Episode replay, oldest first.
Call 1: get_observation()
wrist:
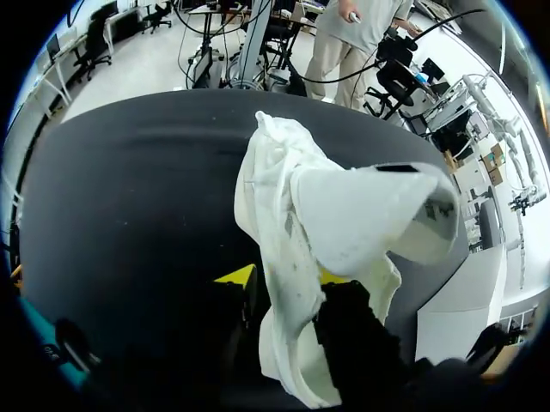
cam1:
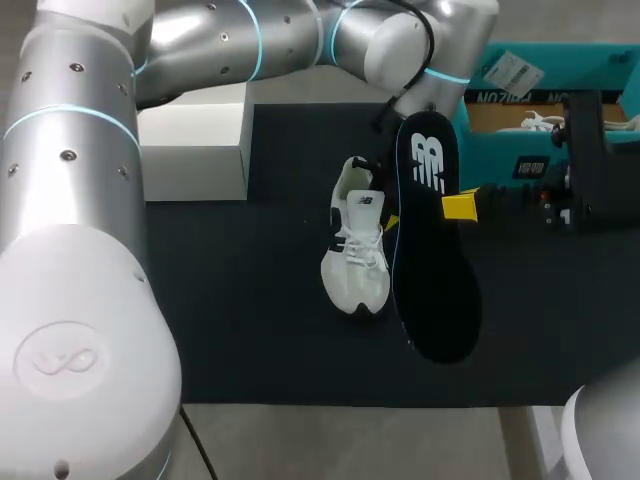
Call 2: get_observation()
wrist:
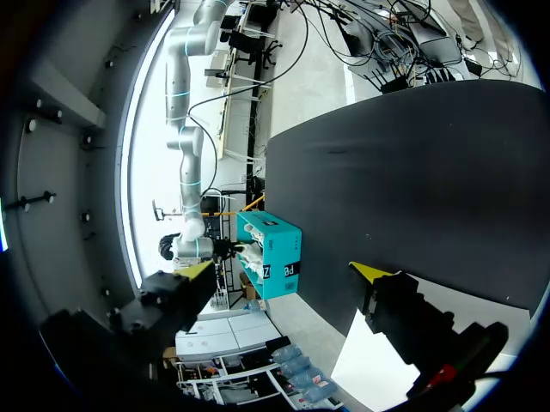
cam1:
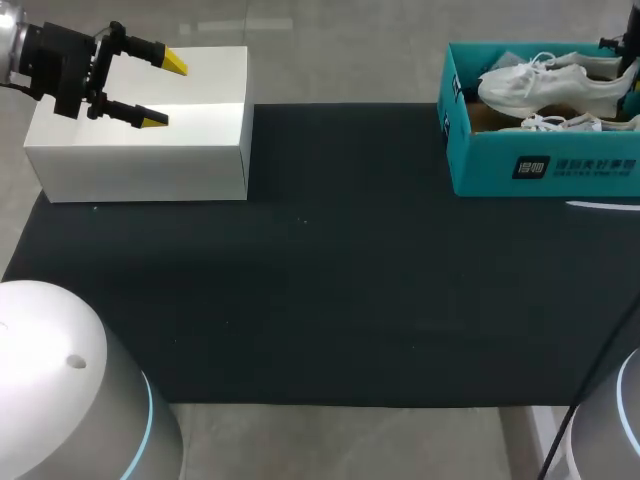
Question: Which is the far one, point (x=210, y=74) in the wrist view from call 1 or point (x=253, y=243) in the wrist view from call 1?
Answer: point (x=210, y=74) in the wrist view from call 1

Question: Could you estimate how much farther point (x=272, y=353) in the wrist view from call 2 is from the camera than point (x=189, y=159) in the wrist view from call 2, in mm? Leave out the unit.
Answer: 1318

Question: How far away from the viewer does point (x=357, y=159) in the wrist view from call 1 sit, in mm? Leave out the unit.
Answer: 262

